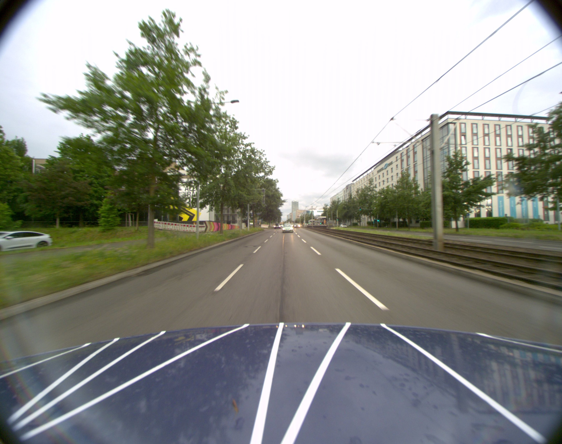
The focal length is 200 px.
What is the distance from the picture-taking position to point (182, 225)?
25687 millimetres

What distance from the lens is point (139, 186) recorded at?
1298 centimetres

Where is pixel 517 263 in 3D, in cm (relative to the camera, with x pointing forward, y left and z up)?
(751, -896, -151)

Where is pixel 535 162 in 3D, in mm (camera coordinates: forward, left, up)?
(17227, -22127, 5412)

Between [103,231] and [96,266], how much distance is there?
1822 cm

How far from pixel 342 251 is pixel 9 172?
38.2 m

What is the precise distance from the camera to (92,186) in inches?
946

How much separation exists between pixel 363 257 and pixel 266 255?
475 cm

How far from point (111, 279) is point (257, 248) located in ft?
26.6

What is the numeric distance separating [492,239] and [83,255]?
3032 cm

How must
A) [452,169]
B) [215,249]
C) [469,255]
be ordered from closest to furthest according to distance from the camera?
1. [469,255]
2. [215,249]
3. [452,169]

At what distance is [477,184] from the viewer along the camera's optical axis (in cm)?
2719

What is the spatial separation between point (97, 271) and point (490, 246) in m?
19.6

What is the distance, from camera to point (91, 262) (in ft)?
21.4

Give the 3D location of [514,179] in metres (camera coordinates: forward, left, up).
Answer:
(18.16, -21.35, 4.14)

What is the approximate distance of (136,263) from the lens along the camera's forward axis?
23.6 feet

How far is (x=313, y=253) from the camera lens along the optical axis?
10.4 m

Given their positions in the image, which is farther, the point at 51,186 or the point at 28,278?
the point at 51,186

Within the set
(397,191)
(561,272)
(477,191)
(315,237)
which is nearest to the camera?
(561,272)

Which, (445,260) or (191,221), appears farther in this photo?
(191,221)

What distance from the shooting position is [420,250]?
10.5 meters

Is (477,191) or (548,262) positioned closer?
(548,262)

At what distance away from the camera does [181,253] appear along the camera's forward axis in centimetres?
1009
